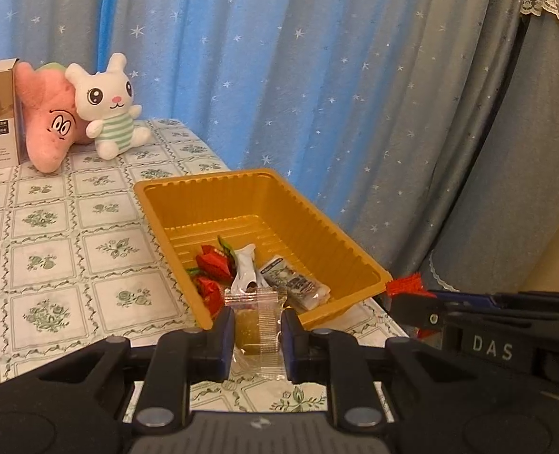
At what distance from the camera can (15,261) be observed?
0.338 meters

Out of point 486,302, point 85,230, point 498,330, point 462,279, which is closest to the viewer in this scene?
point 498,330

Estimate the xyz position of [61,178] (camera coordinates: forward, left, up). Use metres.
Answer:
(0.496, 0.352, 0.080)

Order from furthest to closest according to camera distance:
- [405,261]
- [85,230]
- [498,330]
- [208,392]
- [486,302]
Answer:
1. [405,261]
2. [85,230]
3. [208,392]
4. [486,302]
5. [498,330]

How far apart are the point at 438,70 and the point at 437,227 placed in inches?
22.92

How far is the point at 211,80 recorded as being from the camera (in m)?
0.841

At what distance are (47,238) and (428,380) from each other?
45.2 cm

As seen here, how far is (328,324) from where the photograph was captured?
0.385m

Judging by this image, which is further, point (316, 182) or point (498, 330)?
point (316, 182)

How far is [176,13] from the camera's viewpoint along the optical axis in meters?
0.661

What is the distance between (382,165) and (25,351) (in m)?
1.112

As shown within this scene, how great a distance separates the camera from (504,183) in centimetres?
93.3

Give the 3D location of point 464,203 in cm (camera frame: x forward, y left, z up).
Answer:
(112.3, -64.8, 8.2)

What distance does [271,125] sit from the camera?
0.950m

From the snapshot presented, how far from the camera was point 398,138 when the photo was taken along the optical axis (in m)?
1.089

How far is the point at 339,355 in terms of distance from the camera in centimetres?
8.8

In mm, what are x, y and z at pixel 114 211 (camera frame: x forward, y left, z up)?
(459, 229, 23)

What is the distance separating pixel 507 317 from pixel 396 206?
111.9 centimetres

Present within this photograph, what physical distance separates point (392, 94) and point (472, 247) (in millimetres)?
561

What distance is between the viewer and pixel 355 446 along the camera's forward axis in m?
0.053

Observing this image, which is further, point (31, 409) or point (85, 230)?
point (85, 230)

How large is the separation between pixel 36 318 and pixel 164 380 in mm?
316

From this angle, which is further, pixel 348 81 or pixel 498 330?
pixel 348 81
